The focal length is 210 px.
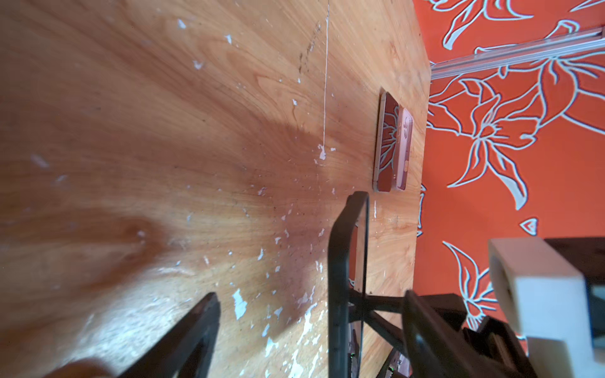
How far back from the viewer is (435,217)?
0.687 m

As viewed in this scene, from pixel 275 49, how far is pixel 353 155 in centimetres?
15.4

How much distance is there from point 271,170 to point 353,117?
5.92 inches

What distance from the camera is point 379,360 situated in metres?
0.410

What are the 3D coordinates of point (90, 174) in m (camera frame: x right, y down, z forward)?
(-0.087, -0.003, 0.085)

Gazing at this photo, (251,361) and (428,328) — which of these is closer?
(428,328)

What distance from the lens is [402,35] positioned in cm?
40.6

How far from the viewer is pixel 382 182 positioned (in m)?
0.343

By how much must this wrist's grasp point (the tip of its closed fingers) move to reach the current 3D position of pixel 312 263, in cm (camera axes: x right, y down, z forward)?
(0.6, 2.6, 11.8)

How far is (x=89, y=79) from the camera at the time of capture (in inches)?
3.28

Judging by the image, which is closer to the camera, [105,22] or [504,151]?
[105,22]

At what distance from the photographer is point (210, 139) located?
12.3cm

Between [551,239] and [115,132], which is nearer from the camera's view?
[115,132]

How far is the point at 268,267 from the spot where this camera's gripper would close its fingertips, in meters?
0.079

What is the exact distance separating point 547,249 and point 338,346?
4.91 inches

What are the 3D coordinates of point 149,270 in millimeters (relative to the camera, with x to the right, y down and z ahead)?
(-77, 40, 103)

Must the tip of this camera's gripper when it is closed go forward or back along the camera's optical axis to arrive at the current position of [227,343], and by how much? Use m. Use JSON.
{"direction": "forward", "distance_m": 0.046}

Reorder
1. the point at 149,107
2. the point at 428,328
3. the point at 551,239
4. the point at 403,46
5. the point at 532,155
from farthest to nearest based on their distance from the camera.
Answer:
the point at 532,155 > the point at 403,46 > the point at 551,239 > the point at 149,107 > the point at 428,328

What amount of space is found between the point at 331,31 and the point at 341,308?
0.230 metres

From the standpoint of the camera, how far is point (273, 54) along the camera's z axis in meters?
0.157

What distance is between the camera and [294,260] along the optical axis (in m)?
0.190

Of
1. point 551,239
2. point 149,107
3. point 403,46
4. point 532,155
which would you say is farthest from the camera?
point 532,155

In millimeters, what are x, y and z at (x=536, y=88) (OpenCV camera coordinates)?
(620, -237, 574)

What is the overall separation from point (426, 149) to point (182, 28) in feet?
2.529

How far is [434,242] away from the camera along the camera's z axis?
2.240 feet

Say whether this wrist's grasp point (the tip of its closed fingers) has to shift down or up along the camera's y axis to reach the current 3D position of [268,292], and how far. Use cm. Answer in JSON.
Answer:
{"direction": "down", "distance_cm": 3.1}

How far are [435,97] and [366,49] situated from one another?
0.570 metres
